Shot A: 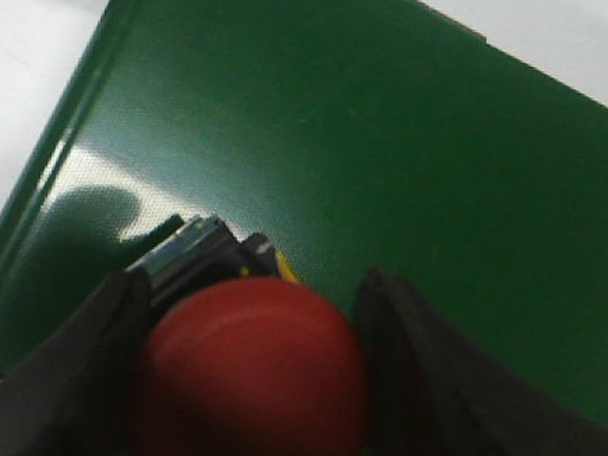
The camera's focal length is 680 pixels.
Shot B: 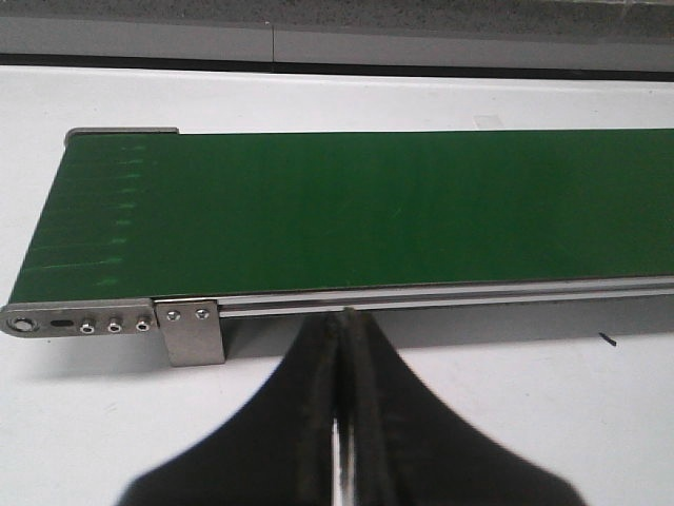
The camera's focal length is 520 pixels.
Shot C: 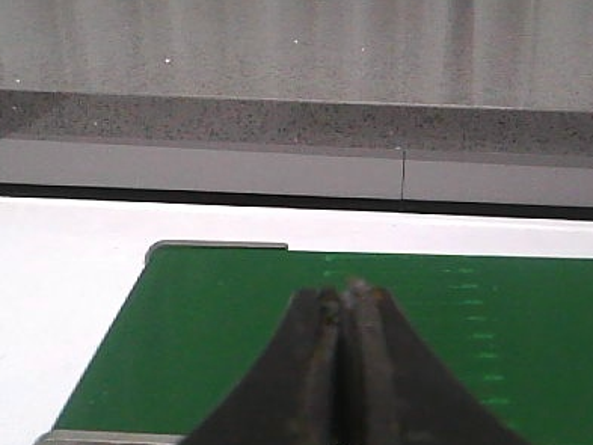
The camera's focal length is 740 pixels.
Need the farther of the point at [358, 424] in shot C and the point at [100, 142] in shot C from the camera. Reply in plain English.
The point at [100, 142] in shot C is deeper.
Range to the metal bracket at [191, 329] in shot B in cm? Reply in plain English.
It's about 30.5 cm away.
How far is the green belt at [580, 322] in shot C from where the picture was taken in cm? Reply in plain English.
The green belt at [580, 322] in shot C sits about 35.5 cm away.
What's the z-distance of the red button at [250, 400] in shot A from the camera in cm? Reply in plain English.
Estimated at 10.8 cm.
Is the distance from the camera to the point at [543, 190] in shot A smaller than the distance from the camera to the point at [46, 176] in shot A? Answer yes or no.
no
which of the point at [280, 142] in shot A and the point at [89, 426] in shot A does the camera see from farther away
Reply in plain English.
The point at [280, 142] in shot A sits farther back.
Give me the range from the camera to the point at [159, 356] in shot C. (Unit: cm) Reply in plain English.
33.7 cm or so.
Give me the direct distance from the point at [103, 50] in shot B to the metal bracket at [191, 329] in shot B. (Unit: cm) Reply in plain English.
Straight line: 39.4 cm.
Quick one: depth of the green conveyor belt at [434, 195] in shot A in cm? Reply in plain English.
21.7 cm, roughly.
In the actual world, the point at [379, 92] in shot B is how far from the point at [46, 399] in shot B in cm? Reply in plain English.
The distance is about 42.7 cm.
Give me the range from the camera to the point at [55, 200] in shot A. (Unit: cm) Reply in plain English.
The camera is 18.4 cm from the point at [55, 200] in shot A.
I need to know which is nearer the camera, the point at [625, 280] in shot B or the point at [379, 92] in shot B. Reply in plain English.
That's the point at [625, 280] in shot B.
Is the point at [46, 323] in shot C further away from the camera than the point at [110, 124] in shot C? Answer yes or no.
no
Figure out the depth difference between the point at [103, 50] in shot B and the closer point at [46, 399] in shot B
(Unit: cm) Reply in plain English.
Estimated 24.5 cm.
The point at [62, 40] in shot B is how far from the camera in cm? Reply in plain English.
It's about 54.8 cm away.
